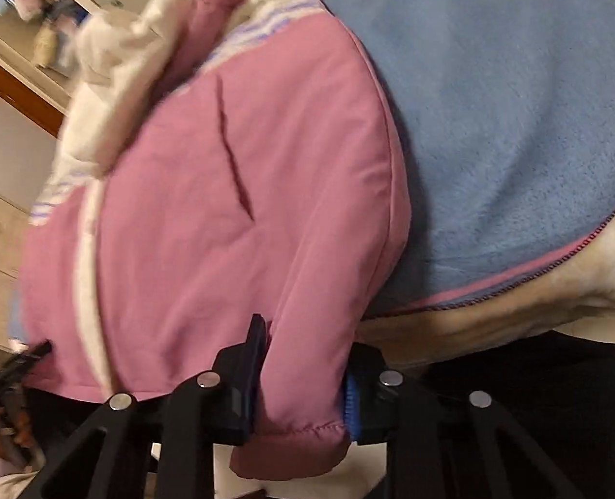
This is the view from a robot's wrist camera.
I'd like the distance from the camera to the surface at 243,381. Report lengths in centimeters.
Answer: about 7.7 centimeters
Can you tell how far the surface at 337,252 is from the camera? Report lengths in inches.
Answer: about 3.5 inches
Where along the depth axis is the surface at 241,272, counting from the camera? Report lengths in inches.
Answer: about 4.7 inches
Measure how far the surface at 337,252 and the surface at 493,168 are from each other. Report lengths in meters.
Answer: about 0.066 meters
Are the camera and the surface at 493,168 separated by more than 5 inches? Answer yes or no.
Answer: no
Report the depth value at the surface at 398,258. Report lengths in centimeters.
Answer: about 10.2 centimeters
